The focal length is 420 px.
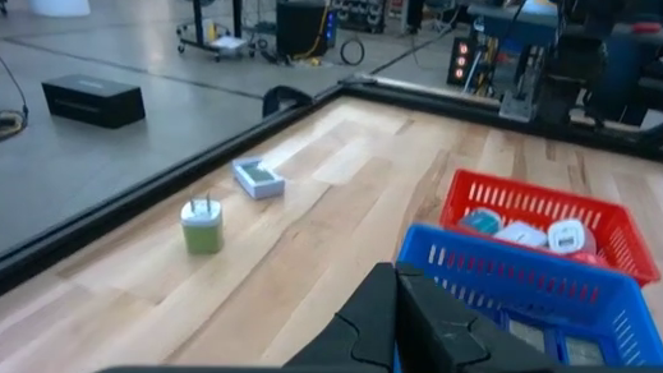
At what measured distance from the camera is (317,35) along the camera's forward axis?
441.0cm

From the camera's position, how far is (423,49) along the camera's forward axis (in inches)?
204.91

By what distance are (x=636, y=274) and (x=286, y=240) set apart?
0.900ft

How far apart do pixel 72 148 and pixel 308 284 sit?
249.4 cm

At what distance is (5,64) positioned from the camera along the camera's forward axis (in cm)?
358.2

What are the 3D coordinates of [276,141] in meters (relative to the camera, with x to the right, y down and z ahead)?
(-0.073, -0.060, 0.564)

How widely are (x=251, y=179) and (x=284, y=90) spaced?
26.4cm

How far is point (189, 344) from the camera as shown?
26.6 cm

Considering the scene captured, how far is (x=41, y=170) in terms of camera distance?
6.981 feet

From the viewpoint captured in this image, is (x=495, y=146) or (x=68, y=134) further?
(x=68, y=134)

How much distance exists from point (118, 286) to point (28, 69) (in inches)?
159.99

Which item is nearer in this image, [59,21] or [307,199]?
[307,199]

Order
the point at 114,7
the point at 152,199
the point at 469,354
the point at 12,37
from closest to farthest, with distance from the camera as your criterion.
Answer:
the point at 469,354 → the point at 152,199 → the point at 12,37 → the point at 114,7

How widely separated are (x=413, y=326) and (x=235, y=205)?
1.163ft

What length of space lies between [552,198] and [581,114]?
0.431 meters

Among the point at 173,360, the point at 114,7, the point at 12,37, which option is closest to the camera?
the point at 173,360

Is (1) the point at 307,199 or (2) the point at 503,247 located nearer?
(2) the point at 503,247

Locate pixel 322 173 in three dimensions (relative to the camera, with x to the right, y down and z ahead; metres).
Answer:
(-0.010, -0.015, 0.490)

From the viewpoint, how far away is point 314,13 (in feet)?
14.127

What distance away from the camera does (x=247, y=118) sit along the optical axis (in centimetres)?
294.3

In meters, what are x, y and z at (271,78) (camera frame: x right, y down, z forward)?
(-0.534, -0.971, 3.820)

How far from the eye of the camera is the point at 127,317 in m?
0.283

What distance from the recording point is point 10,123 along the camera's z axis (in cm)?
257.2
